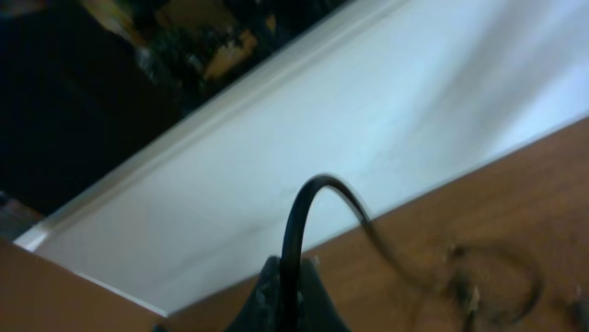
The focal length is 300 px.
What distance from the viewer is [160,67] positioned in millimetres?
2758

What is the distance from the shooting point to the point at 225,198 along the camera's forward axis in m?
0.589

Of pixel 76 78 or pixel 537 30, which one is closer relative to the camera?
pixel 537 30

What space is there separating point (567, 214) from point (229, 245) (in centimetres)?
61.5

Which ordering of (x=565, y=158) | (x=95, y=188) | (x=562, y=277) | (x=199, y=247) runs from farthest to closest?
(x=199, y=247)
(x=95, y=188)
(x=565, y=158)
(x=562, y=277)

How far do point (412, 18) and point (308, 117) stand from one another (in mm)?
207

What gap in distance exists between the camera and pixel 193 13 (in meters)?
2.853

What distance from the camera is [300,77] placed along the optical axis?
1.501 feet

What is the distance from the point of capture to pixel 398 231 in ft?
1.958

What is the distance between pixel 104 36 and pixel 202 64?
193.8 cm

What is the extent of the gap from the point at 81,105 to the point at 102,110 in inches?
2.35

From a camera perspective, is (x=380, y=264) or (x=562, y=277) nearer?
(x=562, y=277)

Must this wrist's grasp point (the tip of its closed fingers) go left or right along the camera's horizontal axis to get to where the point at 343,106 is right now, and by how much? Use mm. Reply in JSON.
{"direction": "right", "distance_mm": 80}

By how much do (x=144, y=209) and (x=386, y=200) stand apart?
49.1cm

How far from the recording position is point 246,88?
0.481 metres

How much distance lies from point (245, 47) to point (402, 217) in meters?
2.451

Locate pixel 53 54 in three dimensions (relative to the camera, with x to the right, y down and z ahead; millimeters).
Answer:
(-687, -317, 840)

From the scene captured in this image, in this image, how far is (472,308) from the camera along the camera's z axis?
44.1 centimetres

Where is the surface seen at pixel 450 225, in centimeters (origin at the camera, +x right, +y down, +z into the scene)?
(28.4, 10.8, 54.4)

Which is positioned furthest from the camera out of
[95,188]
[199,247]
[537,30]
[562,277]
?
[199,247]

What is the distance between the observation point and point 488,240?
491 millimetres

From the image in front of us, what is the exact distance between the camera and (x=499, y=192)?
1.754 feet

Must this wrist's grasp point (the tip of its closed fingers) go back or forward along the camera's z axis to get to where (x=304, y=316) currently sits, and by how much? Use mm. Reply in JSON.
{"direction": "back", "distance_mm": 35}

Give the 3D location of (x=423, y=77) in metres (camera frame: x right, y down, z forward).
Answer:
(0.204, -0.141, 0.473)

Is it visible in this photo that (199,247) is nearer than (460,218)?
No

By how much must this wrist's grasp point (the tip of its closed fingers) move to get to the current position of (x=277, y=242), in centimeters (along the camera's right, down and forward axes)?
(-4.0, 13.7, 58.2)

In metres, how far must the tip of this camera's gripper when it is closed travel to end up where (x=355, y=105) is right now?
0.430
